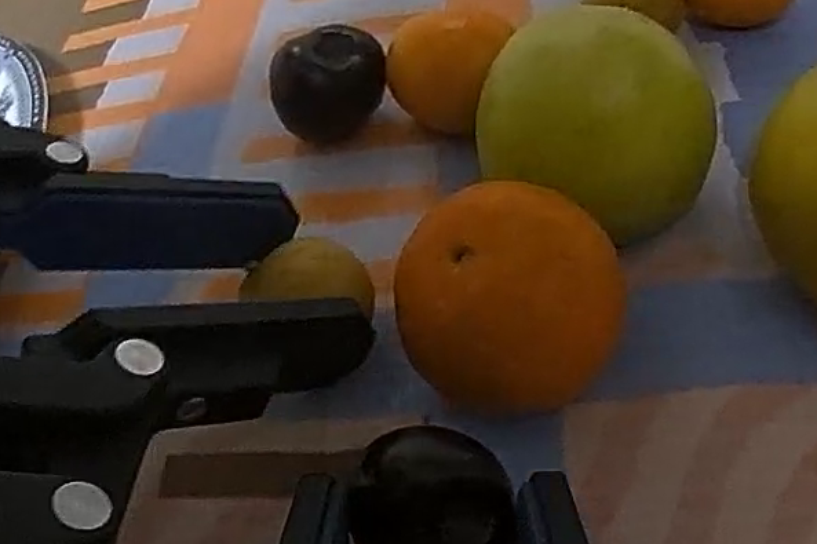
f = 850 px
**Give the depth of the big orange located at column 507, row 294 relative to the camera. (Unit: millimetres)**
136mm

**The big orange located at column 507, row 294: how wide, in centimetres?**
4.0cm

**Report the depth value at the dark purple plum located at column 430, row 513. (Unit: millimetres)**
118mm

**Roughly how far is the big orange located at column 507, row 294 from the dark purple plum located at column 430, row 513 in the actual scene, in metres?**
0.038m

